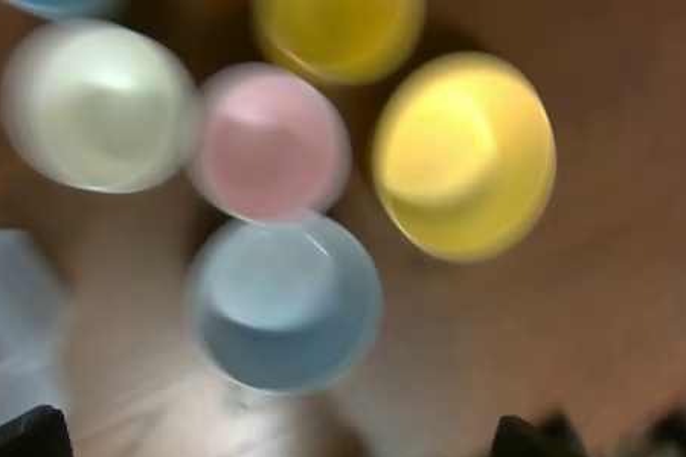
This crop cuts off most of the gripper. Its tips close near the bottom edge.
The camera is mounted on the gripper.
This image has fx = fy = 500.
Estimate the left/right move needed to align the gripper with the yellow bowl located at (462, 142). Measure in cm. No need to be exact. Right: 13 cm
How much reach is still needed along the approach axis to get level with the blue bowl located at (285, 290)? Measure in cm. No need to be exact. Roughly 24 cm
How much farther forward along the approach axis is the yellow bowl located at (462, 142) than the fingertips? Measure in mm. Roughly 282 mm
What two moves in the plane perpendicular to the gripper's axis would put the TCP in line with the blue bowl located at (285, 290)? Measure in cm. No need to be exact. Right: 1 cm, then down: 9 cm
